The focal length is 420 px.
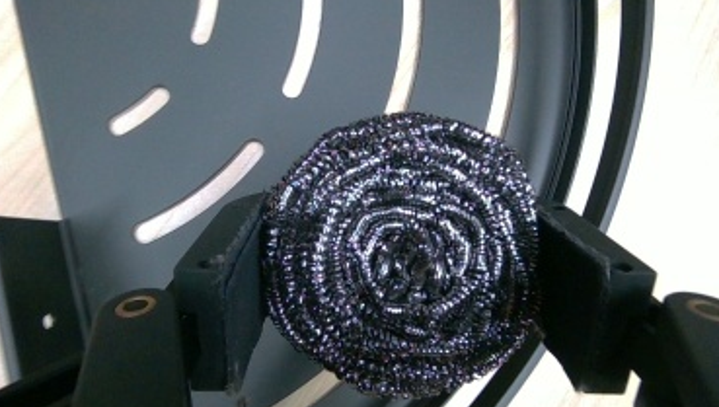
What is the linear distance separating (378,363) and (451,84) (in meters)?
0.122

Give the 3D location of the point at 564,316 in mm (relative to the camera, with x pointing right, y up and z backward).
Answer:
(39, -22, -81)

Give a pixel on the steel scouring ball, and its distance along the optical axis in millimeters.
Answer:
(402, 254), 81 millimeters

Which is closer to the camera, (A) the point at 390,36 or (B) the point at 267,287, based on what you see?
(B) the point at 267,287

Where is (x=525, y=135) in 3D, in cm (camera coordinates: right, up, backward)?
(6.7, 2.8, -17.1)

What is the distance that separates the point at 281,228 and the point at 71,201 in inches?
4.40

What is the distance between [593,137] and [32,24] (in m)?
0.225

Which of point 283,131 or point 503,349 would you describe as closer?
point 503,349

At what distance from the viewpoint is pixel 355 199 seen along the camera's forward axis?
3.23 inches

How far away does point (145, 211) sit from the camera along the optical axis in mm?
154

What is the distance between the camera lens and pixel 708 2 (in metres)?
0.187

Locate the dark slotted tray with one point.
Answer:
(88,71)

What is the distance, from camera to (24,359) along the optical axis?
0.116 metres

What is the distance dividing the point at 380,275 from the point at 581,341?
1.48 inches

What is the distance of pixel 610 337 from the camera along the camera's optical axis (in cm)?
7.2

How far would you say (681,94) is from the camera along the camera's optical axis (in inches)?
7.15

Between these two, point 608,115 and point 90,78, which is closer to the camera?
point 90,78

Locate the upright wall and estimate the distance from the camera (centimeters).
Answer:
[30,285], 12.4 centimeters

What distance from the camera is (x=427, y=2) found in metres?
0.172

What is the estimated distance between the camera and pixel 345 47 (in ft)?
0.547
